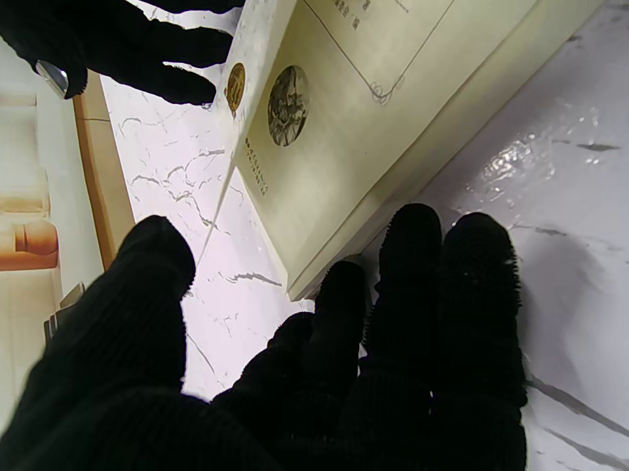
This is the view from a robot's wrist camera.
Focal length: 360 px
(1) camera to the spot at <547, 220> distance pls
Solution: I'd say 9.4 centimeters.
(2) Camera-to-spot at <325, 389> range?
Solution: Estimated at 10.1 centimeters.
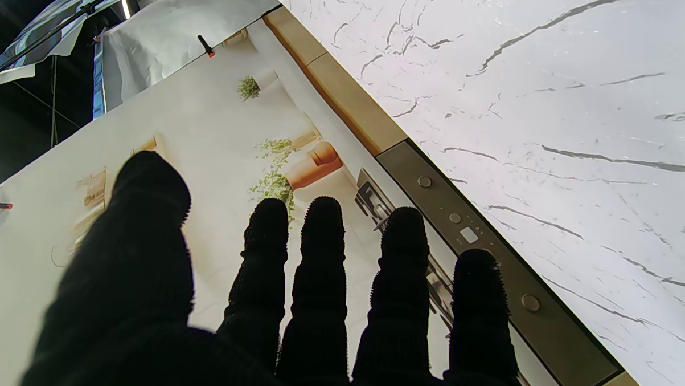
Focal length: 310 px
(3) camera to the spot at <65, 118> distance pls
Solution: I'd say 391.1 centimeters.
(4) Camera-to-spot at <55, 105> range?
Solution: Estimated at 388.2 centimeters.
